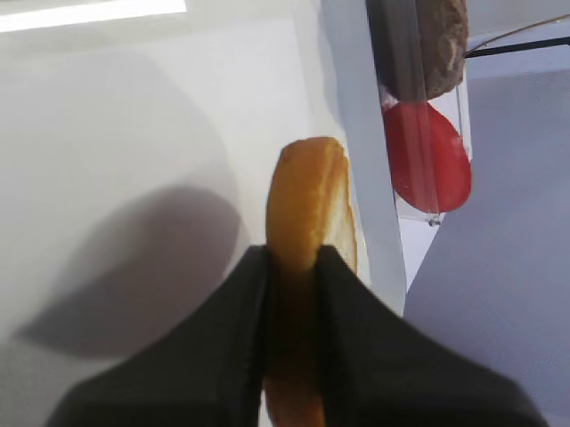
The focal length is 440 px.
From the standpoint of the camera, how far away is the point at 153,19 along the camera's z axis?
15.4 cm

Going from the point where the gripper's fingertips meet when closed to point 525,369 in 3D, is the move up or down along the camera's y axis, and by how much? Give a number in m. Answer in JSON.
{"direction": "down", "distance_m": 0.459}

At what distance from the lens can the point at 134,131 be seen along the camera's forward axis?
148mm

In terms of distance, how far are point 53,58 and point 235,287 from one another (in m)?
0.086

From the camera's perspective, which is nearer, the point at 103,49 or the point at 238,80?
the point at 103,49

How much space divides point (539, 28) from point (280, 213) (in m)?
1.068

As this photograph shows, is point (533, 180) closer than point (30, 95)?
No

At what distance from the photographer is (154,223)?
6.12 inches

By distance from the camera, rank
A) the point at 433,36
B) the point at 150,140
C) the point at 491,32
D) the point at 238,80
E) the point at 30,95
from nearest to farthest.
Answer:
the point at 30,95
the point at 150,140
the point at 238,80
the point at 433,36
the point at 491,32

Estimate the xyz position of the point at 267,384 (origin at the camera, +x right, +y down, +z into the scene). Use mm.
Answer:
(-5, 49, 112)

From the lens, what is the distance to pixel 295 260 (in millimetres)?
108

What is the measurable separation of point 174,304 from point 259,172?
7.5cm

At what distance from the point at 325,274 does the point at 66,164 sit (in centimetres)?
8.3

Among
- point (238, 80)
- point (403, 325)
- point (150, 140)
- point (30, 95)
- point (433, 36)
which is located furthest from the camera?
point (433, 36)

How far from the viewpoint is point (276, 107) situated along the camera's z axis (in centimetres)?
22.1

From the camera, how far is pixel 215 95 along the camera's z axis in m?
0.182

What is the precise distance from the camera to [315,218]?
4.38 inches

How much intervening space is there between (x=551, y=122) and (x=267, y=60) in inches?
38.60

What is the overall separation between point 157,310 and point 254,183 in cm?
7.4

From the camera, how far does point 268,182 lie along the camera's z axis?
216 millimetres

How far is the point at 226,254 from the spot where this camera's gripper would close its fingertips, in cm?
7.4

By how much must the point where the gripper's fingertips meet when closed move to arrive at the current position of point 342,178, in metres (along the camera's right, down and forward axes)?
(0.016, -0.033, 0.014)

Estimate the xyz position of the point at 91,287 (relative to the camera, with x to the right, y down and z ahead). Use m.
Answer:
(-0.060, 0.029, 0.135)

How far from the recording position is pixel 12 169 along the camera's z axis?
4.54 inches

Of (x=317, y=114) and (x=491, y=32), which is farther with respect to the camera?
(x=491, y=32)

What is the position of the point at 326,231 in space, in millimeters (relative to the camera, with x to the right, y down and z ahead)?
(11, 10, 117)

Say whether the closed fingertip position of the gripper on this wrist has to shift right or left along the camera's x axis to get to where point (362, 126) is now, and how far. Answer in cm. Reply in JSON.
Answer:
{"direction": "right", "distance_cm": 5.0}
